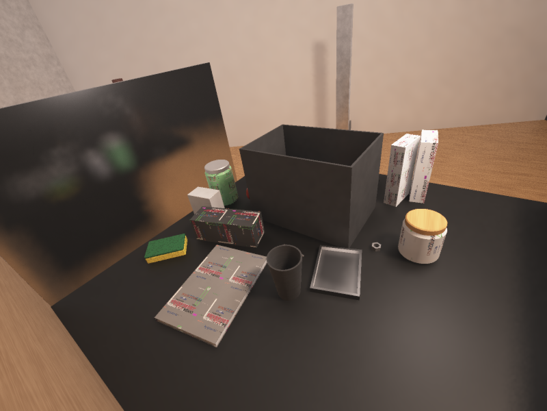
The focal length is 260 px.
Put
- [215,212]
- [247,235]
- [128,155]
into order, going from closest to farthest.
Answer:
1. [247,235]
2. [215,212]
3. [128,155]

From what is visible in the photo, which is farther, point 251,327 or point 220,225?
point 220,225

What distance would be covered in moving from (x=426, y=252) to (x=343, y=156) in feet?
1.055

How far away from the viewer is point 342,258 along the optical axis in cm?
59.7

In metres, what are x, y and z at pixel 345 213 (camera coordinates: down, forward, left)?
(0.017, 0.568, -0.159)

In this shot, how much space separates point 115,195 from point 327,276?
809 mm

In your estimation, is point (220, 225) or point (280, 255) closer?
point (280, 255)

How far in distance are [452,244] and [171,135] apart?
102.2 cm

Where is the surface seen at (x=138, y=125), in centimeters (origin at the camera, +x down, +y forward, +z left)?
(-29.3, 93.8, 49.3)

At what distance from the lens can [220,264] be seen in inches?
24.33

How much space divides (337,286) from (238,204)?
44.1 cm

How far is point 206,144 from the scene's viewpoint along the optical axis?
1.206 meters

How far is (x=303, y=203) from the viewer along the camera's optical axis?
628 mm

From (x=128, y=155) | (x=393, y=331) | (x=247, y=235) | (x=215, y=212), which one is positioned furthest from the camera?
(x=128, y=155)

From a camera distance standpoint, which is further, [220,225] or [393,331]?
[220,225]

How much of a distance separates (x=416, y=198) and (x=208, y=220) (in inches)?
23.00

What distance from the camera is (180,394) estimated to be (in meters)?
0.410

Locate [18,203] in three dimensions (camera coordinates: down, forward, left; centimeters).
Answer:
(-0.7, 72.8, 72.4)

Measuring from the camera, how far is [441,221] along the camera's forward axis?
20.58 inches

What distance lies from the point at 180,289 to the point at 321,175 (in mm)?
398

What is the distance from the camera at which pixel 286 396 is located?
389 millimetres

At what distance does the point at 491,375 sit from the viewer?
0.378 m

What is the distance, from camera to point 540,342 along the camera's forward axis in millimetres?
405
